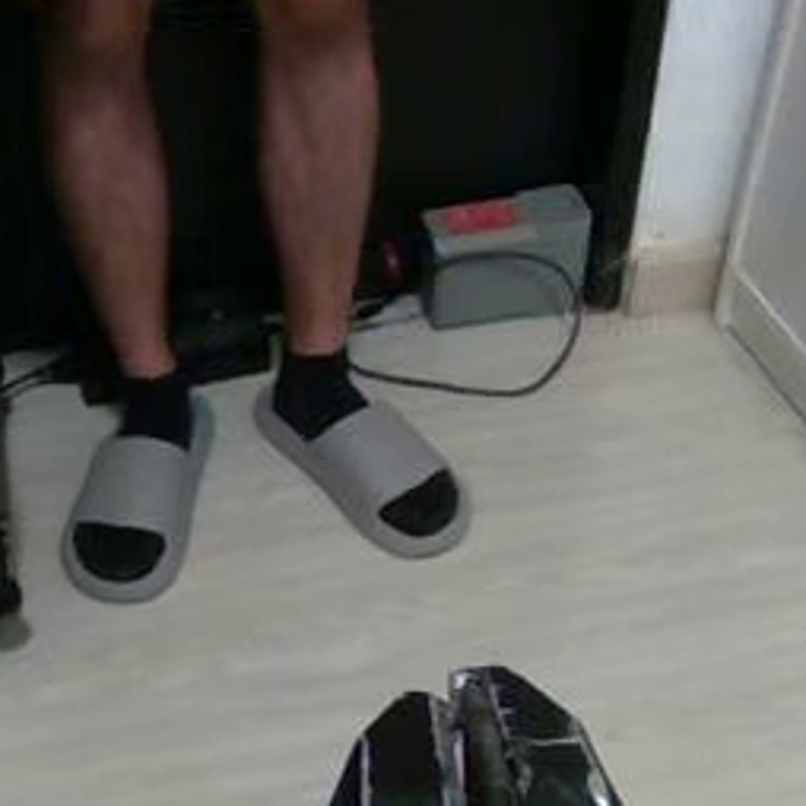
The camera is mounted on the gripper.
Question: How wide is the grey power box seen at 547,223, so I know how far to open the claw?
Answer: Around 0.16 m

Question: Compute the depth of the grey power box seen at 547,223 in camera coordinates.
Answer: Around 1.30 m

